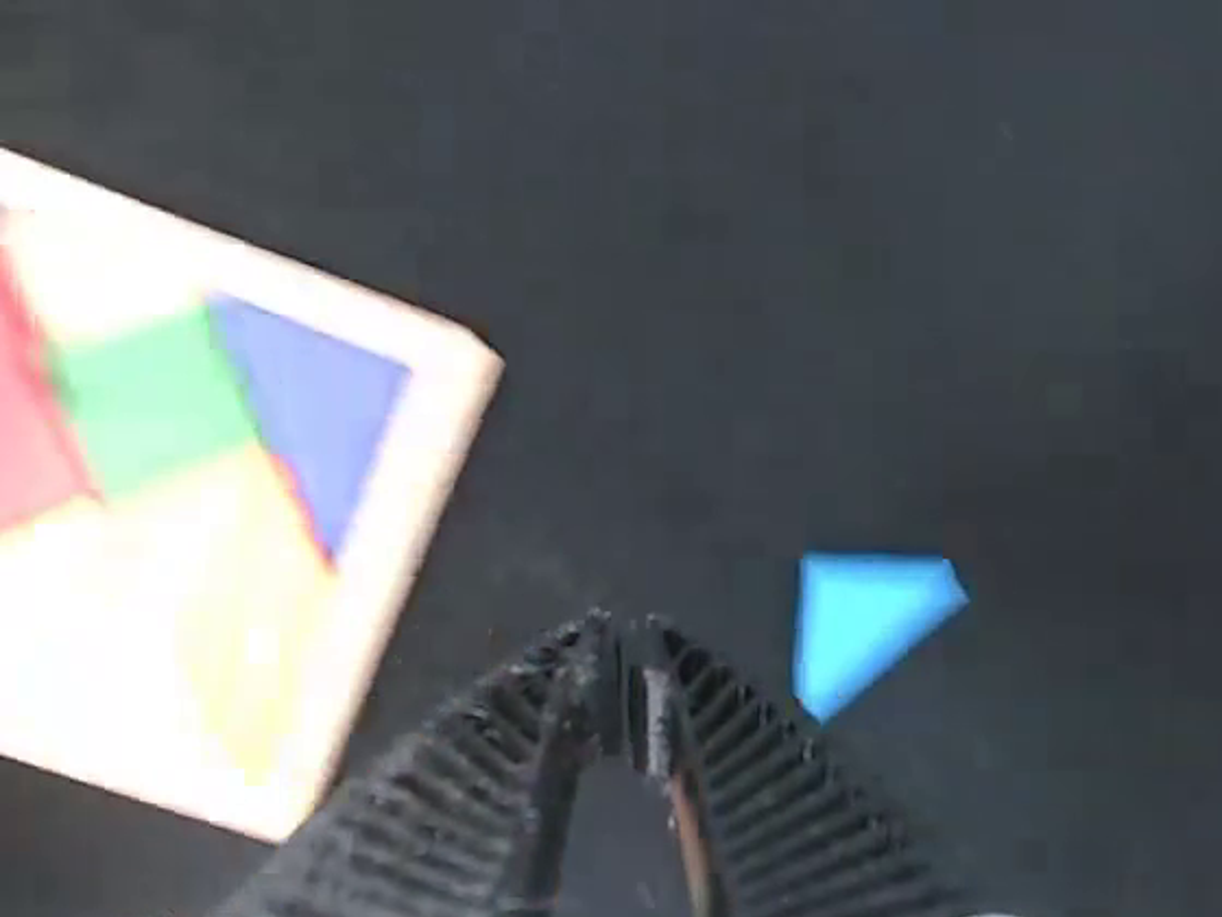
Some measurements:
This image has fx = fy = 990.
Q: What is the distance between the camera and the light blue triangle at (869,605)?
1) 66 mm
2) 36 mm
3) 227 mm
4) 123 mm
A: 3
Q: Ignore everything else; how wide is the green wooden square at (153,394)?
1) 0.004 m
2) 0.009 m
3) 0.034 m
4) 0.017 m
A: 3
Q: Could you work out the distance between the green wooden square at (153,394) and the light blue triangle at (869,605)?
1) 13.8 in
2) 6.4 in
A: 2
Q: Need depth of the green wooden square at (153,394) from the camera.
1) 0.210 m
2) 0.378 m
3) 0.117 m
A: 1
